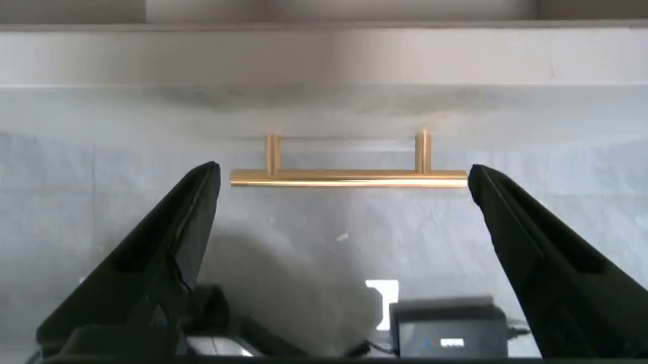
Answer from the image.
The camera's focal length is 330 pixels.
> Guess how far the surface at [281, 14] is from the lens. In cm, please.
29.9 cm
